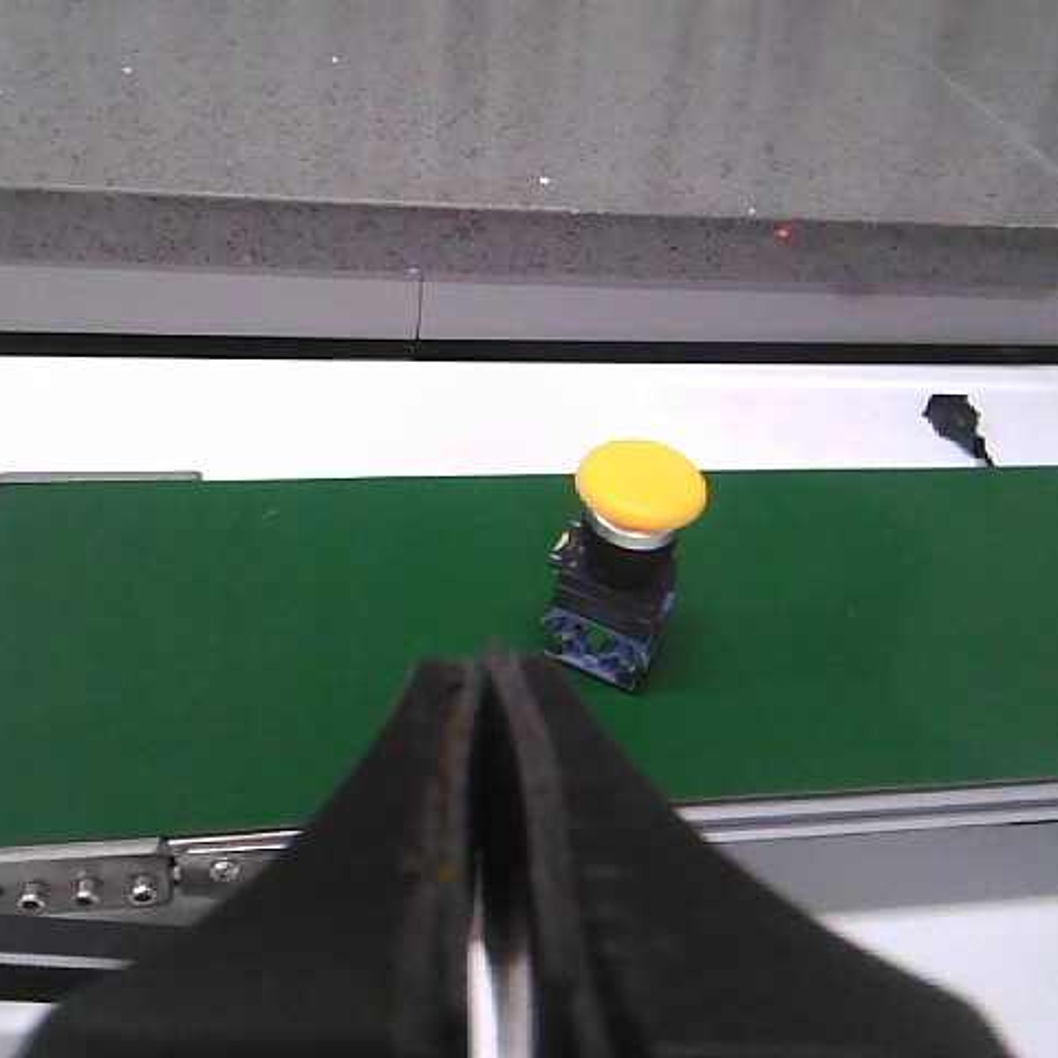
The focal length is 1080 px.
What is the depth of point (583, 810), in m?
0.08
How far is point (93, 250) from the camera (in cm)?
54.2
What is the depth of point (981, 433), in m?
0.60
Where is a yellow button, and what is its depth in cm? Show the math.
Position in the image: (642, 486)
Opposite edges: (576, 487), (706, 487)
Size in the image = 706 - 576 = 130 px
True size ~ 3.9 cm
Depth = focal length * true size / size in the image = 1080 * 3.9 / 130 = 32.4 cm
